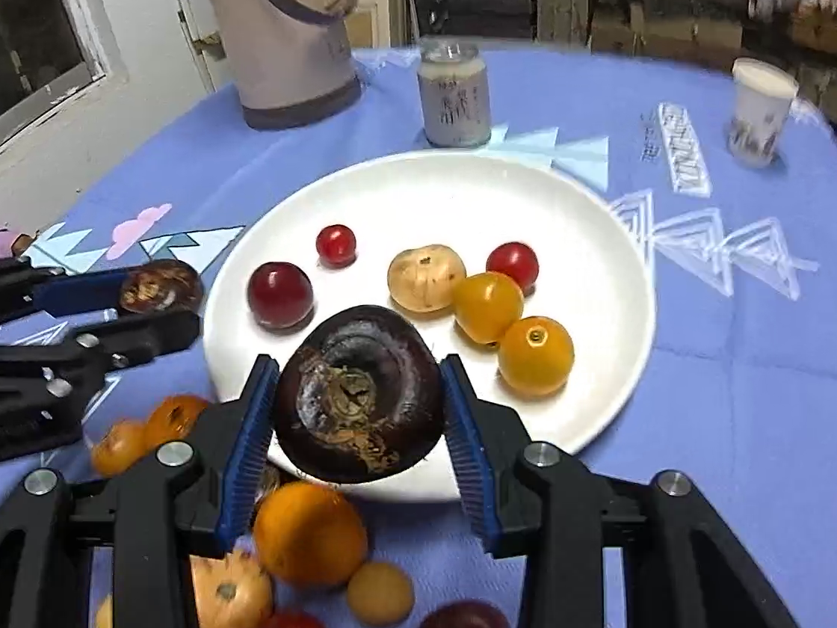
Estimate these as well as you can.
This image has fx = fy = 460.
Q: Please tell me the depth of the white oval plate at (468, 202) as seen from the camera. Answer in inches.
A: 13.0 inches.
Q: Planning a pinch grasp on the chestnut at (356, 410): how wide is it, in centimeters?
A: 4.1 centimeters.
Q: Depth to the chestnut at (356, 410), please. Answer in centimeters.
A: 10.1 centimeters.
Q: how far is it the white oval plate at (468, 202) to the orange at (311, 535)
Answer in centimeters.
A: 25.3 centimeters.
